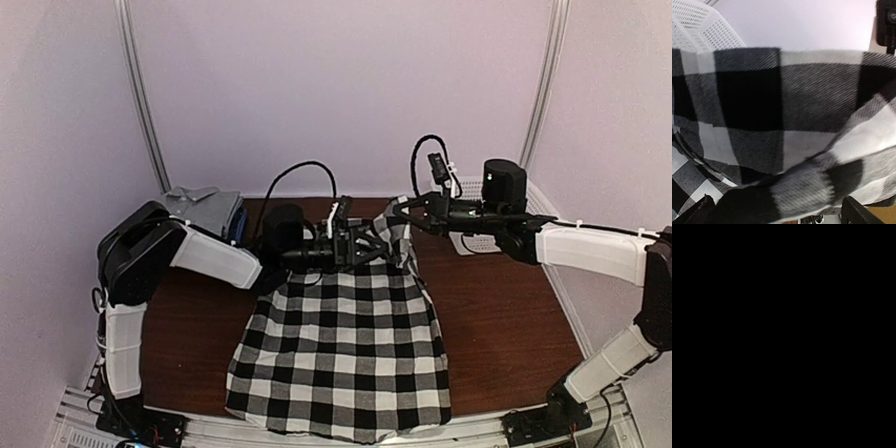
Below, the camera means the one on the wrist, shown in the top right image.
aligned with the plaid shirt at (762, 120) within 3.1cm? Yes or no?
no
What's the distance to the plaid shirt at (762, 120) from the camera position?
10.2cm
